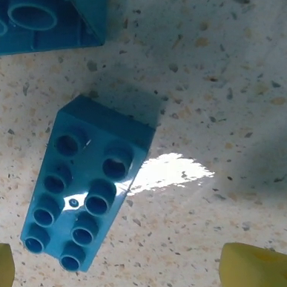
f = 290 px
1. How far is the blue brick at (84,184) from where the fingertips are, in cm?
2.7 cm
